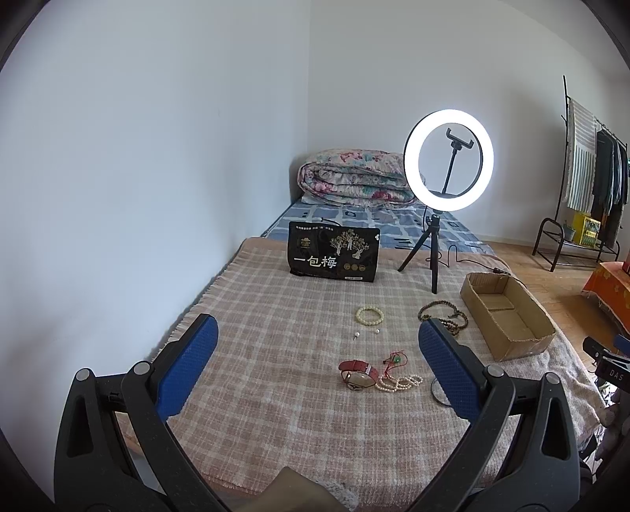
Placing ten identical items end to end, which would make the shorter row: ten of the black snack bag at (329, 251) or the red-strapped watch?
the red-strapped watch
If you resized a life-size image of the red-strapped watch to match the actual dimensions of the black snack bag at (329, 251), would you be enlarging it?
yes
